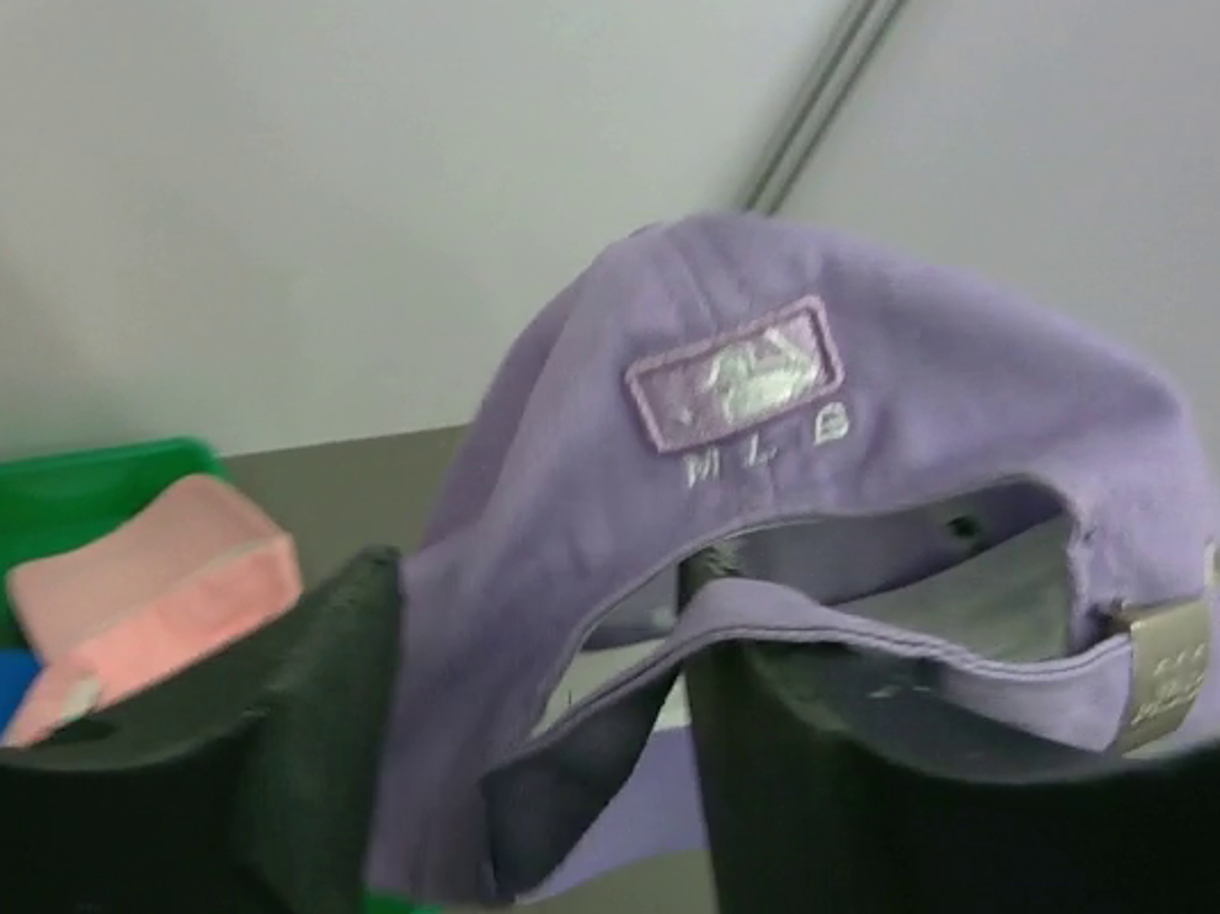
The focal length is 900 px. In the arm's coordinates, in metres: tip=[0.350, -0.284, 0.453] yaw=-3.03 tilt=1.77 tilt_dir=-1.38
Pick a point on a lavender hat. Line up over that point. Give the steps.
Lavender hat: at (958, 487)
Where the gripper would land: (536, 564)
Offset right in the picture ≈ 0.050 m
Offset up in the picture ≈ -0.007 m, ignoring height (the point only appears above the landing spot because of the viewpoint)
Picture right, in the arm's axes = (cos(yaw), sin(yaw)) = (cos(-3.03), sin(-3.03)) = (-0.994, -0.111)
Picture up, in the arm's axes = (-sin(yaw), cos(yaw)) = (0.111, -0.994)
Move = offset right * picture right + offset up * picture up = 0.050 * (-0.994, -0.111) + (-0.007) * (0.111, -0.994) = (-0.050, 0.001) m
New position = tip + move = (0.350, -0.284) + (-0.050, 0.001) = (0.300, -0.283) m
Length of the move = sqrt((-0.050)^2 + 0.001^2) = 0.050 m
Lined up before the move (within 0.02 m)? 0.050 >= 0.02, so no
